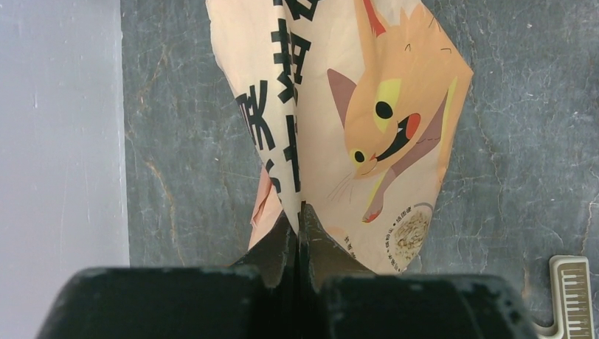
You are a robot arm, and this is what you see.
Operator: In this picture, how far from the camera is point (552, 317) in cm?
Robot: 22.3
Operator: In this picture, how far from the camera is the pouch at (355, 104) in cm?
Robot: 14.2
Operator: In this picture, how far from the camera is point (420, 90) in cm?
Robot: 16.3
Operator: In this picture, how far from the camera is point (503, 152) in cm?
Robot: 22.4
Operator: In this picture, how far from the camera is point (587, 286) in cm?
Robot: 20.5
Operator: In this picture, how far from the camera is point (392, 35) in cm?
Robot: 14.7
